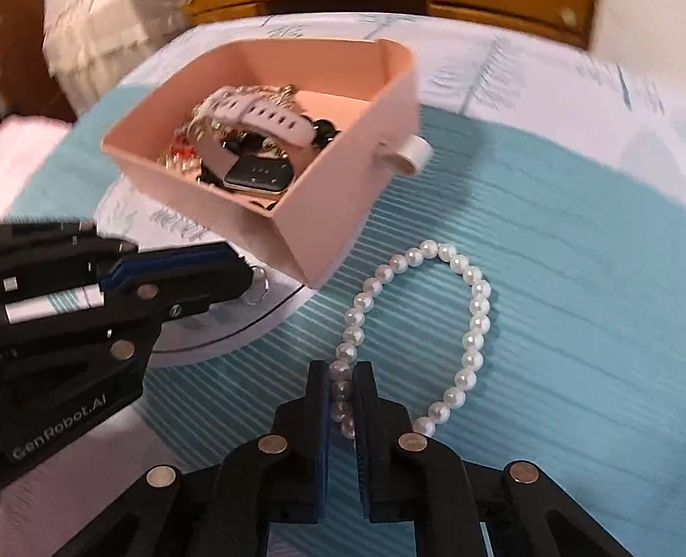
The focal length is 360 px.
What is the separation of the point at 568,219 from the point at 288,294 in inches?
5.26

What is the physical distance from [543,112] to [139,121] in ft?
0.880

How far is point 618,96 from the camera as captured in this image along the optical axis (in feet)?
0.608

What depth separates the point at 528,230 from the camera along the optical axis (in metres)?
0.145

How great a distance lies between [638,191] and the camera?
0.470ft

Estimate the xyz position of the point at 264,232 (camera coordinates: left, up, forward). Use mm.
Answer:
(28, 17, 126)

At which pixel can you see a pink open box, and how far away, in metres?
(339, 212), 0.142 metres

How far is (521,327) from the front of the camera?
12.4 cm

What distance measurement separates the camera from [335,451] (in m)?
0.115

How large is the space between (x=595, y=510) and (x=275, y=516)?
11.1cm

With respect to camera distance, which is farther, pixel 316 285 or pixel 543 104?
pixel 543 104

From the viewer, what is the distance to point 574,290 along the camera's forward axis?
127mm

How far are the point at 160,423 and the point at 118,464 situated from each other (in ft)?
0.107

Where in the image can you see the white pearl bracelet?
[474,330]

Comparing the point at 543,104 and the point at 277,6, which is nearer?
the point at 543,104

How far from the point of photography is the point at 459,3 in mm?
544

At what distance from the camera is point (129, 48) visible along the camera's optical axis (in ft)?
3.319

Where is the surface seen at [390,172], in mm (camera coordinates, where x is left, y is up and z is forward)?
(-23, 51, 167)

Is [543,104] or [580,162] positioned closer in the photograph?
[580,162]
